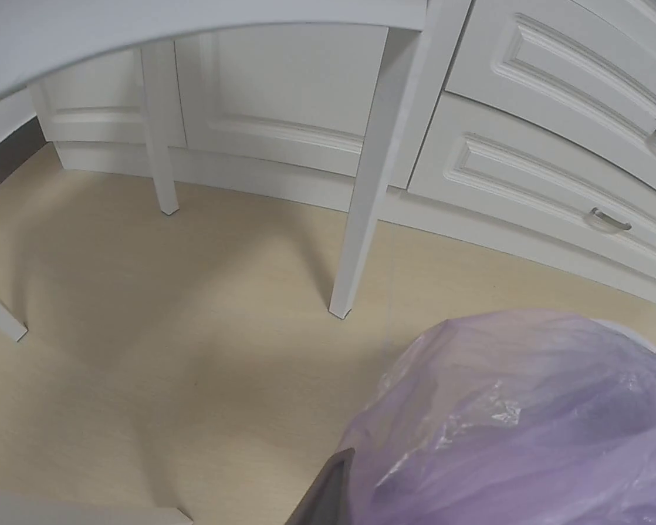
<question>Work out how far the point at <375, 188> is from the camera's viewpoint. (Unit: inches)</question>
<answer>Approx. 10.9 inches.</answer>
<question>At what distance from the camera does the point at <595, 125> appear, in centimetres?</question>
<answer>Approx. 34.4 centimetres.</answer>
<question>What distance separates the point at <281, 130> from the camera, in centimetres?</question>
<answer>Approx. 48.4 centimetres.</answer>
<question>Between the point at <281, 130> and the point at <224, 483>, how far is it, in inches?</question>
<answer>Approx. 19.7 inches.</answer>
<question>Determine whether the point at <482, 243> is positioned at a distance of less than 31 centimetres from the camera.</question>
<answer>No.</answer>
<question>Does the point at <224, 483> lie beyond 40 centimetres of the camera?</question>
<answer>No.</answer>
